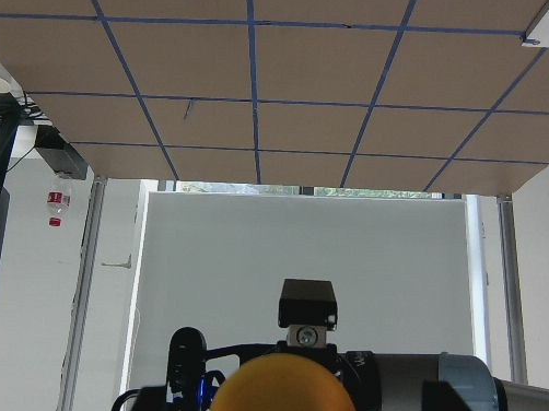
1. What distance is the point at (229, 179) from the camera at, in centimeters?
144.4
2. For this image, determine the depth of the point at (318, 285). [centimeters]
39.5
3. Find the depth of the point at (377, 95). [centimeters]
100.7
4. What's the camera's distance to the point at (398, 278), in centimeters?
250.1
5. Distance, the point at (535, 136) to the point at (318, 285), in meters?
0.947
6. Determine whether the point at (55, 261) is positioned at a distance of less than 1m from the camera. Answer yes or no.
No.
